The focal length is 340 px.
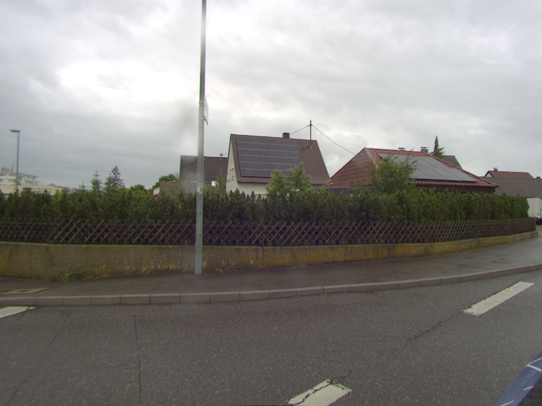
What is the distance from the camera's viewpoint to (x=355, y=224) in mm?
8674

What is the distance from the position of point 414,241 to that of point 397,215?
1.09 metres

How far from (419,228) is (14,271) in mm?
10385

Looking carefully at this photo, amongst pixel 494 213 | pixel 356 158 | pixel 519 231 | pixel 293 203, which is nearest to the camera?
pixel 293 203

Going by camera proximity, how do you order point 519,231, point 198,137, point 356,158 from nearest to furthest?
point 198,137, point 519,231, point 356,158

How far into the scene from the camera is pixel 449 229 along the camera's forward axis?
988 centimetres

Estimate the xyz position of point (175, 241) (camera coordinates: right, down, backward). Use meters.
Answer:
(-2.22, 0.87, -7.80)

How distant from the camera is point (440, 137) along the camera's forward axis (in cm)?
4478

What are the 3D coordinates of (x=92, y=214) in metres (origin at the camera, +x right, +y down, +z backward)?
(-4.23, 0.27, -7.94)

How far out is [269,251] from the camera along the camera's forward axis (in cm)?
781

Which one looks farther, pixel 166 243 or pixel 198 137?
pixel 166 243

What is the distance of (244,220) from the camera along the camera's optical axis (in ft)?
26.2

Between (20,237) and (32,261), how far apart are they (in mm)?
769

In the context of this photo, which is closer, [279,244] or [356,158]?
[279,244]

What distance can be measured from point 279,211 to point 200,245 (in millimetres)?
2057

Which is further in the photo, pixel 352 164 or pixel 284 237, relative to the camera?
pixel 352 164

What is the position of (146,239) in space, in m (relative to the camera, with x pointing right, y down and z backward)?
(-2.97, 0.83, -8.00)

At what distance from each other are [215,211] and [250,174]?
22533 millimetres

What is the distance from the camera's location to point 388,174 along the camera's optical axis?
14165 mm

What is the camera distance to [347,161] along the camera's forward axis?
76.9ft

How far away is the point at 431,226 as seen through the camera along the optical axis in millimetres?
9411

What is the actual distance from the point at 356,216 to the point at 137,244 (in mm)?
5506

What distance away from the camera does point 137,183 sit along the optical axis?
129 ft
